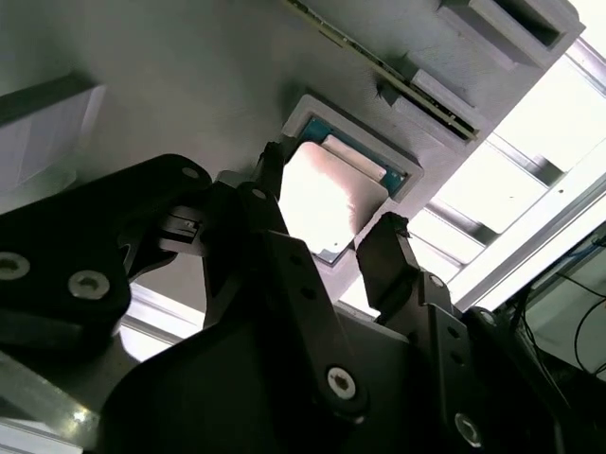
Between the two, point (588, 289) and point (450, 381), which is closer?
point (450, 381)

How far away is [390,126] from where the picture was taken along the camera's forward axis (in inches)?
6.01

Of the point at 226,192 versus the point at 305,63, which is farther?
the point at 305,63

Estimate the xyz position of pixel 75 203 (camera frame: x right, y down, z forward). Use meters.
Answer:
(-0.047, -0.004, 0.078)

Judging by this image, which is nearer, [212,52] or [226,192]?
[226,192]

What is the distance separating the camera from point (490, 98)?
0.146 meters

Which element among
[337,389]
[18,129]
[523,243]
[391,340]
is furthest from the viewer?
[523,243]

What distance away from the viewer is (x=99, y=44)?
14.0 cm

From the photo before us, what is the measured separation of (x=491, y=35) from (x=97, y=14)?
0.453 ft

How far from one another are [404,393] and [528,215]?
0.474 ft

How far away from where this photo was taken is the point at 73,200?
0.079 meters

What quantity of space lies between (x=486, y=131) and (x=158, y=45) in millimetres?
133

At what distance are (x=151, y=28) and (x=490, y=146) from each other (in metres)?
0.145

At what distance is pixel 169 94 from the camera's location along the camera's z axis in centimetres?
14.8

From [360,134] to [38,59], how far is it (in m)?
0.127

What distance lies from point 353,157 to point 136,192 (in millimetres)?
86

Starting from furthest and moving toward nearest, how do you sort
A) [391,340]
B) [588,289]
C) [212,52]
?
[588,289], [212,52], [391,340]

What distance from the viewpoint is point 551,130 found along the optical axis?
15.9 centimetres

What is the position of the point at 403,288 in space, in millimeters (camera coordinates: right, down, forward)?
(33, 20, 119)

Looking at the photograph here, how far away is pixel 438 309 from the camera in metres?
0.097

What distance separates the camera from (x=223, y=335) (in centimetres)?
7.0

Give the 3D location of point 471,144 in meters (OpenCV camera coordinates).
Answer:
(0.071, -0.034, 0.156)

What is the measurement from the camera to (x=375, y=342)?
0.084 meters
